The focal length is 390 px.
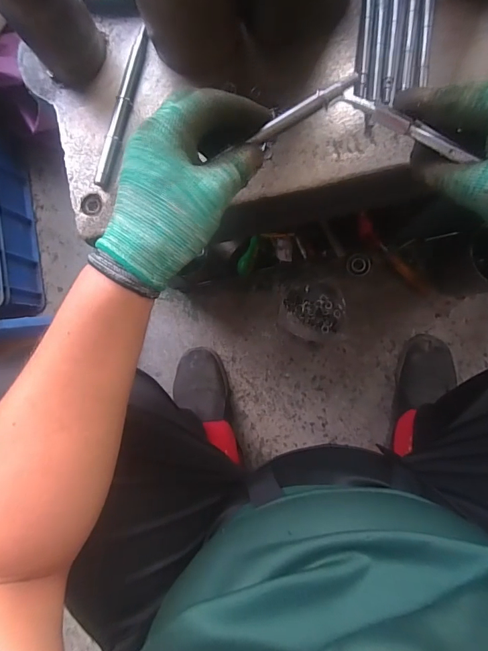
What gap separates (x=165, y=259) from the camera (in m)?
0.258

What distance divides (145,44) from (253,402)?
0.625 m

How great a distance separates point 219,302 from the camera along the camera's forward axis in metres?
0.811

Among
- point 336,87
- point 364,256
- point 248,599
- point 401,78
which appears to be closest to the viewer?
point 336,87

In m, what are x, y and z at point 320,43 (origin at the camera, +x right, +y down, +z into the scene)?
(0.077, -0.284, 0.372)

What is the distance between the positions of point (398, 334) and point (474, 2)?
1.824 feet

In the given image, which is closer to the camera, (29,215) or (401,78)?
(401,78)

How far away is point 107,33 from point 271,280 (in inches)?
19.94

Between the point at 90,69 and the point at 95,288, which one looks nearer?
the point at 95,288

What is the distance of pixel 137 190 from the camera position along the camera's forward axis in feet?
0.815

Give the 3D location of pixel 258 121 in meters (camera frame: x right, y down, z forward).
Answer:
(0.011, -0.150, 0.273)

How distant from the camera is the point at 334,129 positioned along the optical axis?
14.36 inches

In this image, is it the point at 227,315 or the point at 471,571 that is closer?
the point at 471,571

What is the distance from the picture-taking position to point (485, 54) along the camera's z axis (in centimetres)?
35.9

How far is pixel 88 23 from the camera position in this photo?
340 millimetres

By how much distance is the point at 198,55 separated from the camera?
33.4 cm

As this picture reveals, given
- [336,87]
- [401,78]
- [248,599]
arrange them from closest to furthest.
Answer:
[336,87], [248,599], [401,78]

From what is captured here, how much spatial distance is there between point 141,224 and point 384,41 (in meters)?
0.307

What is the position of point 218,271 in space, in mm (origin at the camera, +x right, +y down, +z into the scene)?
(-51, -119, 806)

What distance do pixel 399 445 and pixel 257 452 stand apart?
0.268 m

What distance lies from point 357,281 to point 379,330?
10.8cm

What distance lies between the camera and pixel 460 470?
45.0 cm

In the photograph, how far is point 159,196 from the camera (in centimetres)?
24.3
